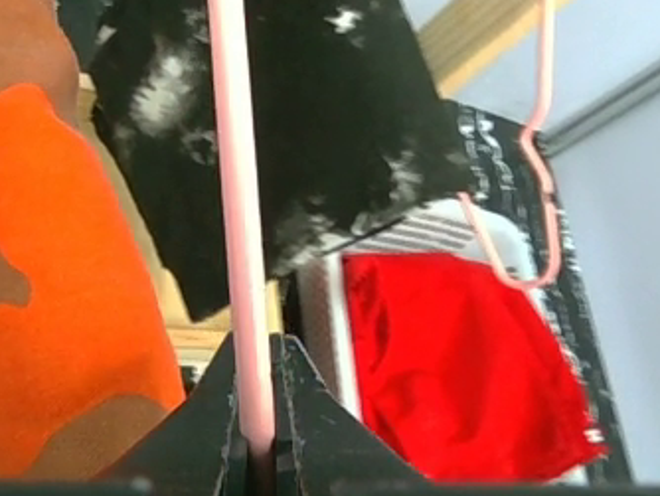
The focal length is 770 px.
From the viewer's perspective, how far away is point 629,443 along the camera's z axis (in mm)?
979

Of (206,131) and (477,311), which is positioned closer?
(206,131)

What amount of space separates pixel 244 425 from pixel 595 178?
1.065m

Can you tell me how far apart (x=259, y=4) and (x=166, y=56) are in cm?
8.3

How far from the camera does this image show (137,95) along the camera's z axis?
1.685ft

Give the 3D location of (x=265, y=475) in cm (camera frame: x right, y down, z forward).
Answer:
(-0.8, 2.8, 9.6)

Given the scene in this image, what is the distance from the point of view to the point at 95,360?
13.3 centimetres

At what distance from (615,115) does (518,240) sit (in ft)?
1.177

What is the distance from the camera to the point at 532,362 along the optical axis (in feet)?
2.434

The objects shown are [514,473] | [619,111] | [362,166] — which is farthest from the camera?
[619,111]

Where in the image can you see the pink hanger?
(232,64)

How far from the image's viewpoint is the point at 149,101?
1.665 feet

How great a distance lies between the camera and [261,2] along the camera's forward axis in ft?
1.446

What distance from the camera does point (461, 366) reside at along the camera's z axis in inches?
29.12

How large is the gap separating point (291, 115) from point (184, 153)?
0.321 ft

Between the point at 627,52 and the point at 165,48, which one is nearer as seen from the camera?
the point at 165,48

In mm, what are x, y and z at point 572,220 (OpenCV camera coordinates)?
(339, -39, 1107)

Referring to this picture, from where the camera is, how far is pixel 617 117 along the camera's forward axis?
107.2cm
